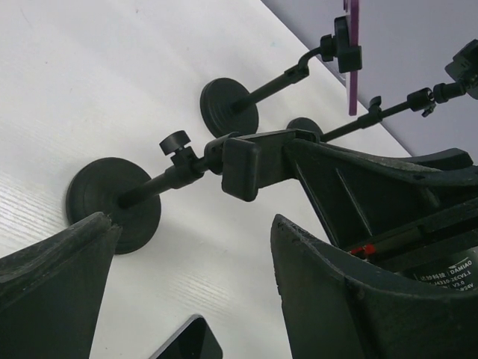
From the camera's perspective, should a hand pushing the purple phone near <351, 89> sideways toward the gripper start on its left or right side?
right
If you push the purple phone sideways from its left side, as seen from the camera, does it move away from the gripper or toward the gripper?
away from the gripper
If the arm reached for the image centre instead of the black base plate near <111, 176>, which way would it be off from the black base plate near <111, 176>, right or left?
right
